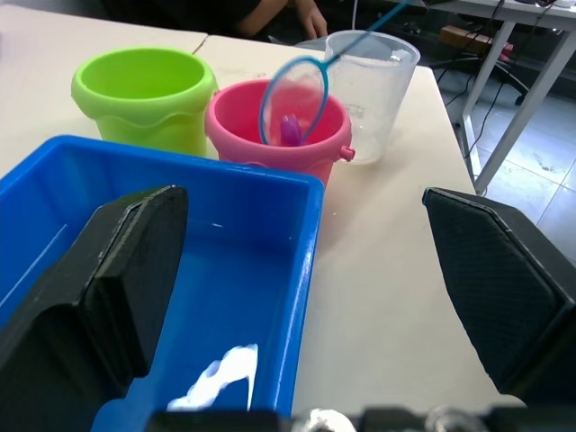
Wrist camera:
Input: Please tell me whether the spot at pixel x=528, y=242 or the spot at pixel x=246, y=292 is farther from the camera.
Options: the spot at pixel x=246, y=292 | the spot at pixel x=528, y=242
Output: the spot at pixel x=246, y=292
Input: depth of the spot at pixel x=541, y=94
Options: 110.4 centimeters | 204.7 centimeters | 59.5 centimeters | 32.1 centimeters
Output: 110.4 centimeters
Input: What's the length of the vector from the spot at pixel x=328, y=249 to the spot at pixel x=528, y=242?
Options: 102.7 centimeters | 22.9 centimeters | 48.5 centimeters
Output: 22.9 centimeters
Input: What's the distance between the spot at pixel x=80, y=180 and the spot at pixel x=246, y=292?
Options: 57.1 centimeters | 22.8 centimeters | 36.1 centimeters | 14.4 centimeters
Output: 14.4 centimeters
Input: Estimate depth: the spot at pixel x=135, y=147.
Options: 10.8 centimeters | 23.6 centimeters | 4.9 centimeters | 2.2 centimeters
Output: 23.6 centimeters
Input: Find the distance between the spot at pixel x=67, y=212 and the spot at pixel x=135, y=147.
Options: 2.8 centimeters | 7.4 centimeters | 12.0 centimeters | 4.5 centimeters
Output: 7.4 centimeters
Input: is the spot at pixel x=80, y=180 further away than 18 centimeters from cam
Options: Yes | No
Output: Yes
